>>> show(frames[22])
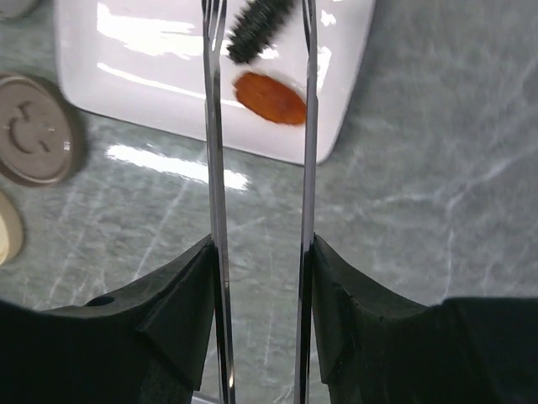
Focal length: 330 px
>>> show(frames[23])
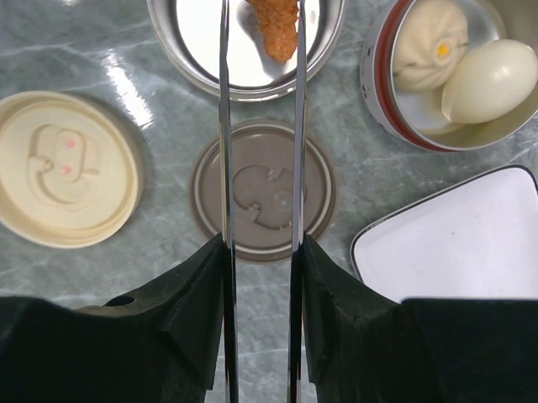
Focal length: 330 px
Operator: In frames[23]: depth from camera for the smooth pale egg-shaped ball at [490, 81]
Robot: ~20.9cm
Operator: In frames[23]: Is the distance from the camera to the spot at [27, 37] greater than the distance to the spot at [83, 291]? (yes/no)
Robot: No
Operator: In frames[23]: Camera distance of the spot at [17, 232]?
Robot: ~25.0cm
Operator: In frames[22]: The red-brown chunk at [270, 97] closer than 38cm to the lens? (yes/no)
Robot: Yes
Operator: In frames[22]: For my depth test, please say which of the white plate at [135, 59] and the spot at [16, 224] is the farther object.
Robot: The spot at [16, 224]
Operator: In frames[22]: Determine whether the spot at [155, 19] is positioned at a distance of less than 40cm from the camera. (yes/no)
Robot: Yes
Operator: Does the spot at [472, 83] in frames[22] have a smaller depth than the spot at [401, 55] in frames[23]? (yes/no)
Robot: No
